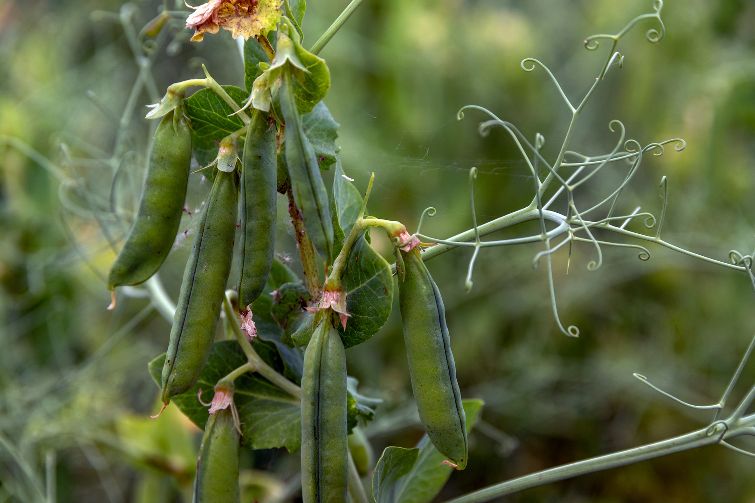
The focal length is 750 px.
I need to know which of the green pea pod @ [203, 288] and the green leaf @ [249, 398] is farther from the camera. Answer: the green leaf
Looking at the picture, what's the actual width of the dried sepal @ [332, 301]? Answer: 1.2 centimeters
Estimate depth: the green stem @ [256, 356]. Answer: 24.6 centimeters
Looking at the green pea pod @ [203, 288], how wide is it? Answer: 1.2 centimeters
Width across the green leaf @ [249, 398], please. Answer: 3.5 centimeters
